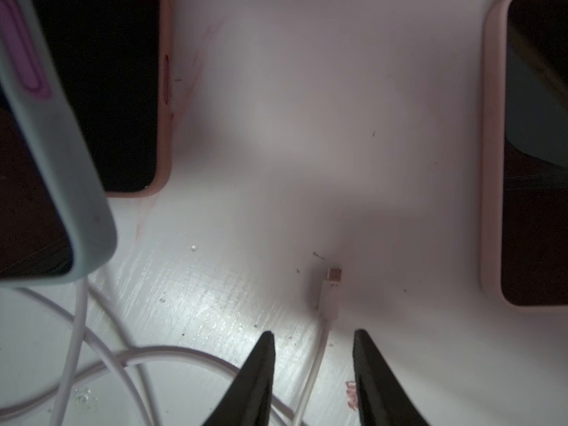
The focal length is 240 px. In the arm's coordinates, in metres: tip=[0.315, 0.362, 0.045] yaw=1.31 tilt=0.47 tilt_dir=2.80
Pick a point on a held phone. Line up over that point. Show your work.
Held phone: pixel (47, 154)
Going straight down, the gripper lands at: (310, 312)
Error right in the image ≈ -0.064 m
Error up in the image ≈ 0.062 m
Image right, in the arm's axes = (cos(yaw), sin(yaw)) = (cos(1.31), sin(1.31)) = (0.258, 0.966)
Image up, in the arm's axes = (-sin(yaw), cos(yaw)) = (-0.966, 0.258)
Move = error right × image right + error up × image up = -0.064 × (0.258, 0.966) + 0.062 × (-0.966, 0.258) = (-0.076, -0.046) m
Target = tip + move = (0.315, 0.362) + (-0.076, -0.046) = (0.239, 0.316) m
Length of the move = √((-0.076)² + (-0.046)²) = 0.089 m
Lined up already (within 0.02 m)? 0.089 ≥ 0.02, so no
